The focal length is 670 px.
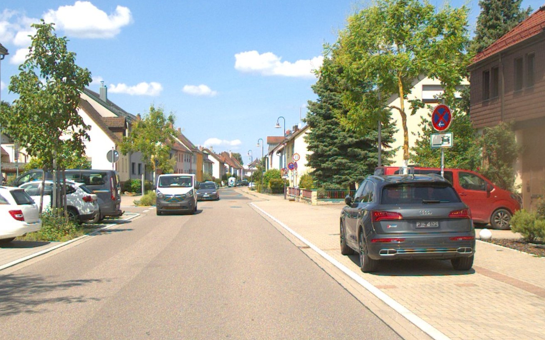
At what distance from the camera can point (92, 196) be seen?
22796mm

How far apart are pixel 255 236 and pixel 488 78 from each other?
545 inches

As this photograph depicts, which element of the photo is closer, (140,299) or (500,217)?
(140,299)

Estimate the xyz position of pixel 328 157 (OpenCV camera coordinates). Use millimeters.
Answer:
(3772, -810, 45864)

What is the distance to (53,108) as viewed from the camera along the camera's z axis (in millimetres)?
18355

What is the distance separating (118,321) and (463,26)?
10559mm

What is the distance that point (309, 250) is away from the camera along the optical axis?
15673 mm

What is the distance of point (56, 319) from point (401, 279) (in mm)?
5583

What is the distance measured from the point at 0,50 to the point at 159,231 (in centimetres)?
1687

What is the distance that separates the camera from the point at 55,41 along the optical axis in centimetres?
1889

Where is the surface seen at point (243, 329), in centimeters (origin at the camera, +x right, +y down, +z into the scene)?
(-31, 160, 706)

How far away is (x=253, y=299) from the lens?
28.9 ft

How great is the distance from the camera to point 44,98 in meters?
18.8

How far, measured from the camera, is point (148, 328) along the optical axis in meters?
7.00

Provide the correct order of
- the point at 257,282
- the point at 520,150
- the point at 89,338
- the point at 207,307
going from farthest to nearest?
the point at 520,150, the point at 257,282, the point at 207,307, the point at 89,338

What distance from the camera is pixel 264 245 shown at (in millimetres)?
16811

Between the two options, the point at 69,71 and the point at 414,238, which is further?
the point at 69,71

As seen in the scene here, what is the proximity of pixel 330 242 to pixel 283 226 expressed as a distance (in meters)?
6.72

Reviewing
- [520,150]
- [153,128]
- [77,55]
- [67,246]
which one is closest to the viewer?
[67,246]

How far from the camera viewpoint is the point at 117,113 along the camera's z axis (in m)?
76.0

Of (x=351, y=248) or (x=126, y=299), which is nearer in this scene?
(x=126, y=299)

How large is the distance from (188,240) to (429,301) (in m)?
10.2

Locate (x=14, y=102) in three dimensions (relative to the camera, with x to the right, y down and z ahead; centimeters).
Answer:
(-732, -184, 1889)
